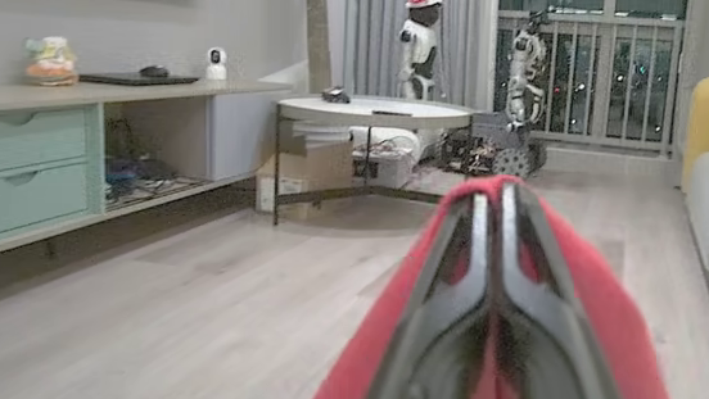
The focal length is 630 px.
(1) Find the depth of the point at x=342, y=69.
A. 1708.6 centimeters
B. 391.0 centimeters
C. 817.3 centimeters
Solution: B
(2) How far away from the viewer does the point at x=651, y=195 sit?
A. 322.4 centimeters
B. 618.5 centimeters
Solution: A
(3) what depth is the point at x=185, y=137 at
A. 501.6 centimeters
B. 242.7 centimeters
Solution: B
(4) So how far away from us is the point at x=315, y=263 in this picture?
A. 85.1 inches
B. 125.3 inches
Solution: A
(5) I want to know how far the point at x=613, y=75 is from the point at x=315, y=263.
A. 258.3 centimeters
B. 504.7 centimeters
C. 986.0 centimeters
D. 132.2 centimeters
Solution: A
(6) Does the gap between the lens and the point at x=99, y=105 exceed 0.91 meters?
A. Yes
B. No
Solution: A
